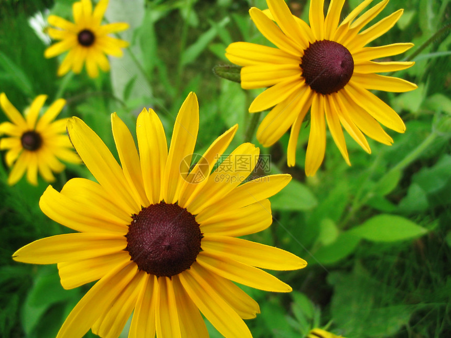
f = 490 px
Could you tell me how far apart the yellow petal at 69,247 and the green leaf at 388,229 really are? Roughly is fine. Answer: Roughly 13 cm in a straight line.
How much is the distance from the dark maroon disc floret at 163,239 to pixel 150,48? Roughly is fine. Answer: Around 16 cm, point to point.
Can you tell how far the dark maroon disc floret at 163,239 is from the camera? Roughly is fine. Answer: Looks like 12 cm.
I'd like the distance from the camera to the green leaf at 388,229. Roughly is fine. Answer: It's about 20 cm away.
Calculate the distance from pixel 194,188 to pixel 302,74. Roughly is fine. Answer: About 5 cm, straight-line.
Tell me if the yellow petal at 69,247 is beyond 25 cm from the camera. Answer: No
